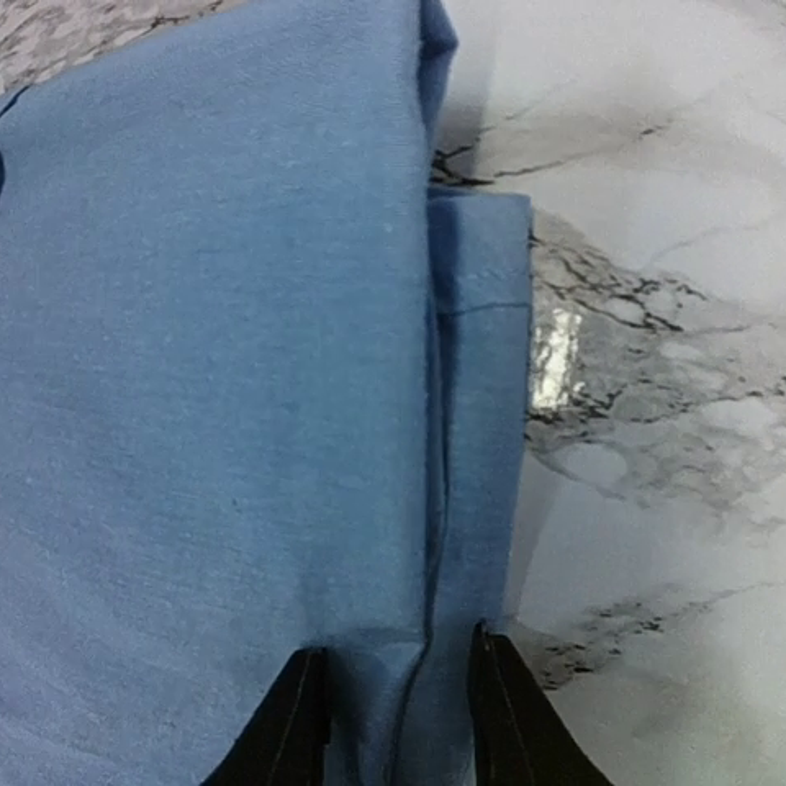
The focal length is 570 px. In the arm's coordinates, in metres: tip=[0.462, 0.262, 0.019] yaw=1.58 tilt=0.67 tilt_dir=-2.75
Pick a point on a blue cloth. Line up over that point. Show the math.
Blue cloth: at (225, 351)
Spot straight below the gripper: (394, 674)
Gap right in the picture ≈ -0.031 m
Gap up in the picture ≈ 0.060 m
Picture right, in the arm's axes = (cos(yaw), sin(yaw)) = (cos(1.58), sin(1.58)) = (-0.009, 1.000)
Picture up, in the arm's axes = (-sin(yaw), cos(yaw)) = (-1.000, -0.009)
Move = gap right × picture right + gap up × picture up = -0.031 × (-0.009, 1.000) + 0.060 × (-1.000, -0.009) = (-0.060, -0.032) m
Target = tip + move = (0.462, 0.262) + (-0.060, -0.032) = (0.402, 0.230) m
Length of the move = √((-0.060)² + (-0.032)²) = 0.068 m
Already lined up (within 0.02 m)? 0.068 ≥ 0.02, so no
